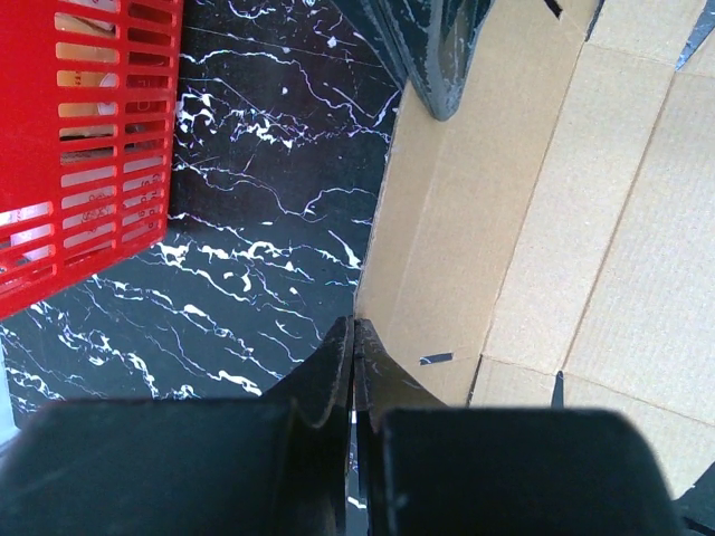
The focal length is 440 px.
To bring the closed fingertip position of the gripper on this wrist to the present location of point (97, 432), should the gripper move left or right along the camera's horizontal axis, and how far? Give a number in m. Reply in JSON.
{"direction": "left", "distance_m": 0.018}

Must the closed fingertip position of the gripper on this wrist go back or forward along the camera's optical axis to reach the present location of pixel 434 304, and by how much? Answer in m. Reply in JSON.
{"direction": "forward", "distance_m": 0.052}

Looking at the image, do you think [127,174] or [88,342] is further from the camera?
[88,342]

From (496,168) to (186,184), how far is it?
0.278 meters

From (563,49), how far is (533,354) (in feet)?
0.537

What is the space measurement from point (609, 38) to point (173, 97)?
0.297 metres

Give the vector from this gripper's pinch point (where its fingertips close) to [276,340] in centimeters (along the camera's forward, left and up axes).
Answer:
(24.0, 7.2, -4.1)

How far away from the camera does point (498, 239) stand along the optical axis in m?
0.232

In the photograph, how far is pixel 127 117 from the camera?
11.90 inches

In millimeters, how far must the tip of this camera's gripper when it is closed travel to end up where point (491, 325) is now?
134

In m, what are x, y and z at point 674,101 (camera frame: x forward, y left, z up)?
(0.216, -0.158, 0.086)

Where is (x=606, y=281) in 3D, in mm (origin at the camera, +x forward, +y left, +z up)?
(238, -136, -5)

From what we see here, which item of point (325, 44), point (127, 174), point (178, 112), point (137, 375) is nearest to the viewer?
point (325, 44)

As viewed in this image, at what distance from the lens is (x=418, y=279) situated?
18.4 cm

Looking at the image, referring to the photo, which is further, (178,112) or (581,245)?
(178,112)

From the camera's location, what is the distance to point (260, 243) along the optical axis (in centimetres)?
36.4

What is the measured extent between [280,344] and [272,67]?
0.226 m

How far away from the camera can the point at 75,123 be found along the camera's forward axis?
26.8 centimetres

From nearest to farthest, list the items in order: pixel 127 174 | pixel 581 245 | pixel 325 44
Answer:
pixel 581 245
pixel 325 44
pixel 127 174

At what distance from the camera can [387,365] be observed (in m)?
0.098

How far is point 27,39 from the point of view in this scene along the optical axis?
225mm

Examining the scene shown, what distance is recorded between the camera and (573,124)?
0.753 feet

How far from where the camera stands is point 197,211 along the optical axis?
382mm

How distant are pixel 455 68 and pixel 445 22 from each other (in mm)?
24

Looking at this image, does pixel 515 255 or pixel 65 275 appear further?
pixel 65 275

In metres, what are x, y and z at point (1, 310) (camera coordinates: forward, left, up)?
(0.267, 0.221, -0.024)

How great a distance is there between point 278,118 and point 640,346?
10.96 inches
